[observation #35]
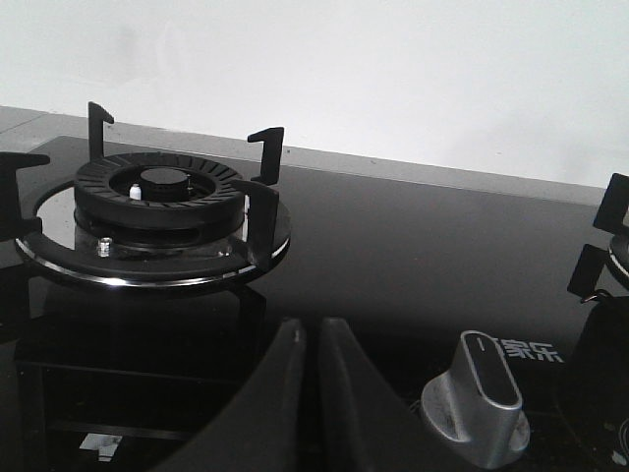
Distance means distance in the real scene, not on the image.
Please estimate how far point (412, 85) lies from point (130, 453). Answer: 48.6 centimeters
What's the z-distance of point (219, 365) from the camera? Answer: 21.9 centimeters
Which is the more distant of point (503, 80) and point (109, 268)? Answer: point (503, 80)
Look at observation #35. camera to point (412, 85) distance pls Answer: 56.0 centimeters
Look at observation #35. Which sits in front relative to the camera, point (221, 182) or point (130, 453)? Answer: point (130, 453)
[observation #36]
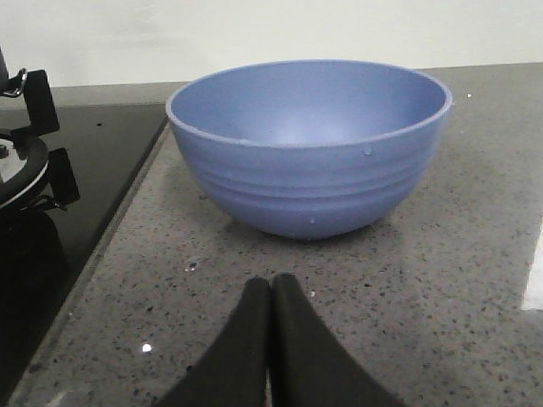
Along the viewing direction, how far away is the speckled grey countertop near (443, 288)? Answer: 21.9 centimeters
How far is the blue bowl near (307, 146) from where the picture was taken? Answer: 18.5 centimeters
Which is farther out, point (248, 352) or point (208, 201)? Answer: point (208, 201)
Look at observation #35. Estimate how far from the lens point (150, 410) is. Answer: 19.1 centimeters
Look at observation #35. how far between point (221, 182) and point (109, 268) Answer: 10.7 centimeters
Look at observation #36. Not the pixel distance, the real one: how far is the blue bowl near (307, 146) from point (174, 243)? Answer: 11.3 centimeters
